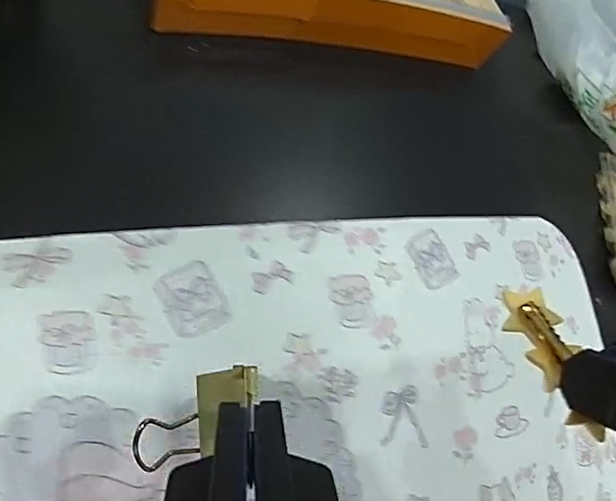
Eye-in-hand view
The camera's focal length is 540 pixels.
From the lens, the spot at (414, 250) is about 40.0 cm away.
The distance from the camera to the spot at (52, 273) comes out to 29.8 cm.
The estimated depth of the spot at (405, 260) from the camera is 39.3 cm.
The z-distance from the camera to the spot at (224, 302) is 33.1 cm.
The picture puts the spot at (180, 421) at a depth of 29.1 cm.
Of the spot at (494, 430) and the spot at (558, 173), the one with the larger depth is the spot at (558, 173).
